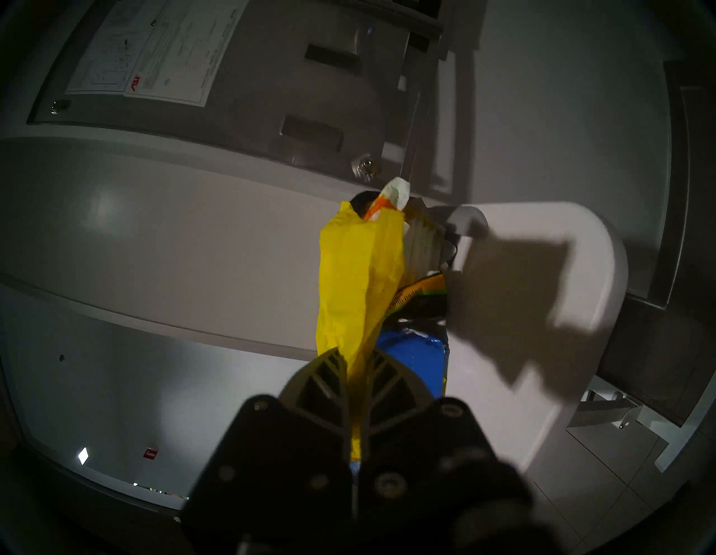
Measured from the camera, is the spot at pixel (170, 456) farther than the spot at pixel (196, 226)?
Answer: yep
is the spot at pixel (236, 220) closer than 10 inches to the camera
Answer: nope
Camera-to-spot at pixel (396, 376) range?
Answer: around 4 inches
Depth of the spot at pixel (175, 381) from the viewer?
Answer: around 91 inches
How far into the scene is the spot at pixel (577, 99), counting from the camera?
Answer: around 19 inches
